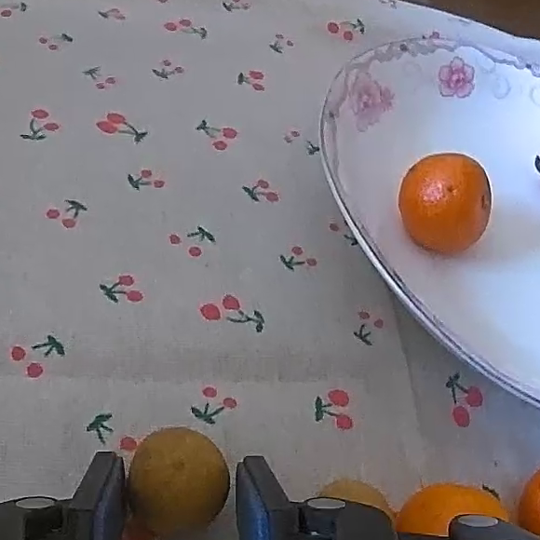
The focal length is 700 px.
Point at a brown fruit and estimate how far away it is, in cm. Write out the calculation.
Pixel: (178, 480)
Edge pixels: (176, 426), (180, 539)
Size in pixels = √((180 - 176)² + (539 - 426)²) = 113 px
Actual size ≈ 2.5 cm
Distance from the camera = focal length × actual size / size in pixels = 700 × 2.5 / 113 = 15.5 cm
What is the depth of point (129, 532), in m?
0.17
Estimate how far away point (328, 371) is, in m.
0.21
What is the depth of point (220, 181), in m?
0.25
